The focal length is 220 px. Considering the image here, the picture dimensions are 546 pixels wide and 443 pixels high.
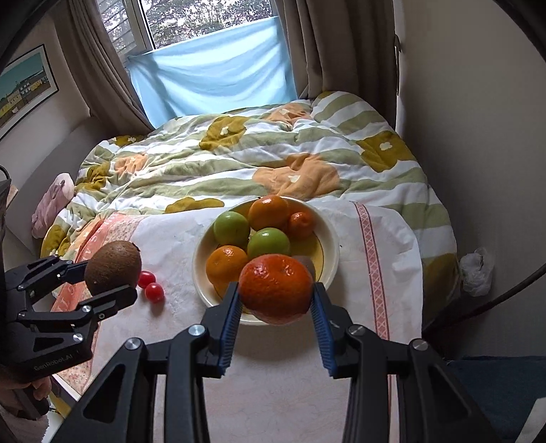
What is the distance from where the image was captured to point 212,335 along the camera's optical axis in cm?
7.1

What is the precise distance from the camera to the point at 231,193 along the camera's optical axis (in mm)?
696

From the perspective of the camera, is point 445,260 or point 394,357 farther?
point 445,260

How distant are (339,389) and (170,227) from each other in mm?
391

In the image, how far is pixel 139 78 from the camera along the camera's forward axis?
1.138m

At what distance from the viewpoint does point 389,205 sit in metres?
0.520

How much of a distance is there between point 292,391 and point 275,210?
0.231 metres

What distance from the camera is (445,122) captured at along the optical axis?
0.612 meters

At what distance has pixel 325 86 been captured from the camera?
96.6 cm

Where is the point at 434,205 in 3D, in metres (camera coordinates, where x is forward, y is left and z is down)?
(0.481, -0.447, -0.051)

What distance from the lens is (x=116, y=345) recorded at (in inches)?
9.64

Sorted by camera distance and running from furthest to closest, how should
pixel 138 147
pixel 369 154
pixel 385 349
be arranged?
1. pixel 138 147
2. pixel 369 154
3. pixel 385 349

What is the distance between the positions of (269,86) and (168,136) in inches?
28.25

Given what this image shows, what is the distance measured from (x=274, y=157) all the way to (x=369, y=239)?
557 millimetres

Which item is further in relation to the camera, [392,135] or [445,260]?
[392,135]

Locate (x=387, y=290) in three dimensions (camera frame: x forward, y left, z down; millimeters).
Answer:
(245, -150, 88)

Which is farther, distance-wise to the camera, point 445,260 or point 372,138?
point 372,138

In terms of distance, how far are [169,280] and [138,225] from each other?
7.61 inches

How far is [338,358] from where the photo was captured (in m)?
0.062

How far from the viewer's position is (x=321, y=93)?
1.030m

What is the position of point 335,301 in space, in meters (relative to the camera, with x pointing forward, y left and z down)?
(0.252, -0.079, 0.099)

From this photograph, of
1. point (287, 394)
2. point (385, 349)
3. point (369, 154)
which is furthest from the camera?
point (369, 154)

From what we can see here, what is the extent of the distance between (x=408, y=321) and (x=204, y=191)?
70.9cm
